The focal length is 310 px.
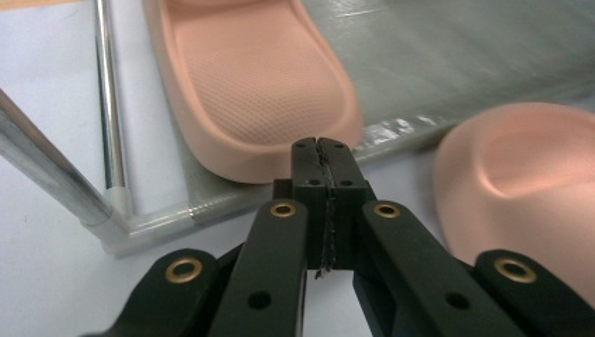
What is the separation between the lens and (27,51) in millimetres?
195

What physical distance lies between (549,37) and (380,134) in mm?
187

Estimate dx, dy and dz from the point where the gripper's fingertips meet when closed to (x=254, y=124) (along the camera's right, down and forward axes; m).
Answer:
(-0.027, -0.026, 0.013)

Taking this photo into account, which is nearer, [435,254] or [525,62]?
[435,254]

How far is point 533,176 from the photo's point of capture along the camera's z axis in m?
0.13

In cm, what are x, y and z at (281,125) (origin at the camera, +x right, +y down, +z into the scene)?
(-0.7, -1.8, 12.7)

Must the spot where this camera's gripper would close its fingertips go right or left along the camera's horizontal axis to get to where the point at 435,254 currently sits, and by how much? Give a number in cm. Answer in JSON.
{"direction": "right", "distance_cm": 1.8}

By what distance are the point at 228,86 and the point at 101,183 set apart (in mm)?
78

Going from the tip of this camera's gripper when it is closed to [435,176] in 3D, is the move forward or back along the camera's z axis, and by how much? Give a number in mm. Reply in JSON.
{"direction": "forward", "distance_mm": 27}

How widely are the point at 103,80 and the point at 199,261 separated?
0.17 metres

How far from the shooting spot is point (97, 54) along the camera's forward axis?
198mm

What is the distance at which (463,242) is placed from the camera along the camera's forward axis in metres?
0.12

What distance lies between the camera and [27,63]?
18.8cm

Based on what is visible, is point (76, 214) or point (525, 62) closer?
point (76, 214)

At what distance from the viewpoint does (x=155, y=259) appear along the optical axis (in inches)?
5.03

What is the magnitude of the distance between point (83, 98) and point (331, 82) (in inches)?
5.66

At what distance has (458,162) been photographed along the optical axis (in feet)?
0.42

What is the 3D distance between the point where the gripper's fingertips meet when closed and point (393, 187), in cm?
5.7

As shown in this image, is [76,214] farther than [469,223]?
No

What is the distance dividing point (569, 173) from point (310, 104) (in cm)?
11.7

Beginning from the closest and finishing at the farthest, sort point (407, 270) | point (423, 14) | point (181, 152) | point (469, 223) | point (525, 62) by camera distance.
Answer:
point (407, 270) < point (469, 223) < point (181, 152) < point (525, 62) < point (423, 14)

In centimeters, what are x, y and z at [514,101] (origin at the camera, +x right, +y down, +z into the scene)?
(13.8, -4.3, 19.2)

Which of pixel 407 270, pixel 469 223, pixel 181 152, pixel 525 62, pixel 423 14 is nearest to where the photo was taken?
pixel 407 270

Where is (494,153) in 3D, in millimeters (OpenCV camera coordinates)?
(82, -6, 126)

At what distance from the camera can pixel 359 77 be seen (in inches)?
7.79

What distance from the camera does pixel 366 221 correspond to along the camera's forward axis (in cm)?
7.2

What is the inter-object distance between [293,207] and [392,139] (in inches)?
4.10
